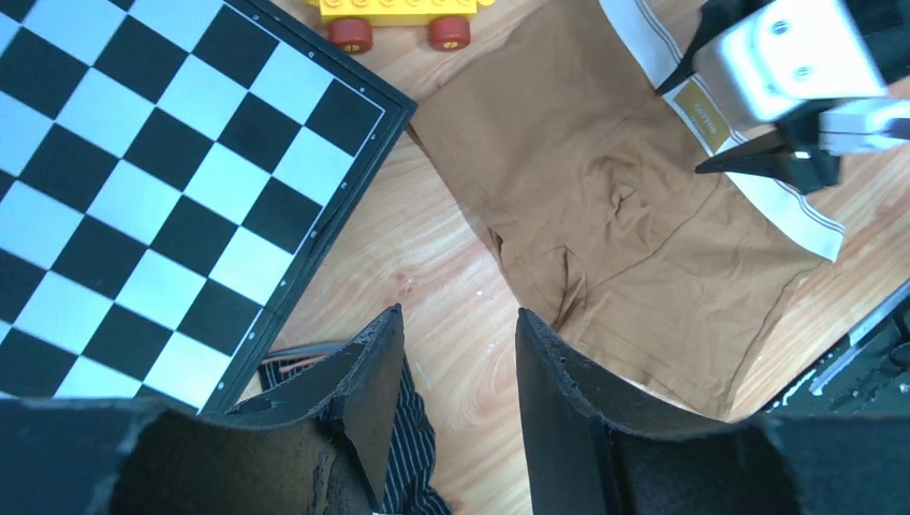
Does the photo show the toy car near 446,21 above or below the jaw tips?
Above.
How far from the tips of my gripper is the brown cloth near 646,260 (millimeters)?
260
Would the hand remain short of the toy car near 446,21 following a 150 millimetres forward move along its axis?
Yes.
